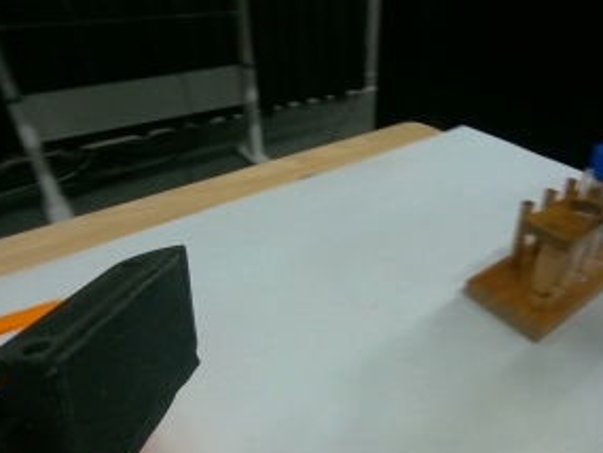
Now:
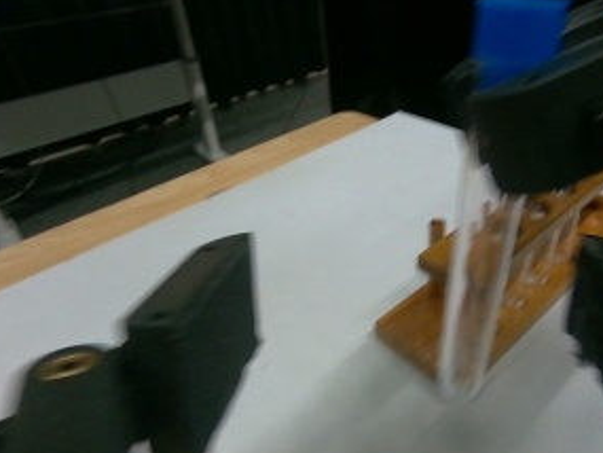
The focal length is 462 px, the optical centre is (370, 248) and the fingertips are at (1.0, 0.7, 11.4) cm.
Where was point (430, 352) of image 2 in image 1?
[512, 307]
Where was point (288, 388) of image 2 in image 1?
[395, 322]
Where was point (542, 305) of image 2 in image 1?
[601, 284]
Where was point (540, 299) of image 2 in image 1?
[600, 278]
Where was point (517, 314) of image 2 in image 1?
[581, 287]
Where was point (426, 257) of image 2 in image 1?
[529, 221]
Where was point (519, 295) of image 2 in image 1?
[583, 273]
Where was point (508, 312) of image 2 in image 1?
[575, 284]
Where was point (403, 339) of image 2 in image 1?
[489, 295]
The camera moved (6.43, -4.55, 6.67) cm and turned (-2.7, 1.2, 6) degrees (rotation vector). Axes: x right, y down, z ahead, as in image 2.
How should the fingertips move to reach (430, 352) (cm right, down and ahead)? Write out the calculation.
Same point in image 1: (512, 307)
Lens distortion: small
With the camera's turn undone = (512, 307) rotated by (2.7, -1.2, -6) degrees = (505, 270)
Shift in y = 270 - 352 = -82 px
Pixels from centre = 270 - 248 = 22 px
Depth = (focal length × move down - pixels from centre × move ahead) / shift = (462 × (-4.55) - 22 × 6.67) / (-82) = (-2102.1 - 146.74) / (-82) = -2248.84 / (-82) = 27.4 cm
Right of the camera = (x - centre x) × depth / focal length = (430 - 370) × 27.4 / 462 = 3.6 cm
Down from the camera = (y - centre y) × depth / focal length = (352 - 248) × 27.4 / 462 = 6.2 cm
From the fingertips = (right, down, depth) - fingertips = (3.6, 6.2, 27.4) - (1.0, 0.7, 11.4) = (2.6, 5.5, 16.0) cm
Between the fingers? no
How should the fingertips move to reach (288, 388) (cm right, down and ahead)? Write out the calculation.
Same point in image 1: (395, 322)
Lens distortion: small
With the camera's turn undone = (395, 322) rotated by (2.7, -1.2, -6) degrees = (392, 297)
Shift in x = 392 - 288 = 104 px
Pixels from centre = 392 - 370 = 22 px
Depth = (focal length × move right - pixels from centre × move ahead) / shift = (462 × 6.43 - 22 × 6.67) / 104 = (2970.66 - 146.74) / 104 = 2823.92 / 104 = 27.2 cm
Right of the camera = (x - centre x) × depth / focal length = (288 - 370) × 27.2 / 462 = -4.8 cm
Down from the camera = (y - centre y) × depth / focal length = (388 - 248) × 27.2 / 462 = 8.2 cm
From the fingertips = (right, down, depth) - fingertips = (-4.8, 8.2, 27.2) - (1.0, 0.7, 11.4) = (-5.8, 7.5, 15.8) cm
Between the fingers? no
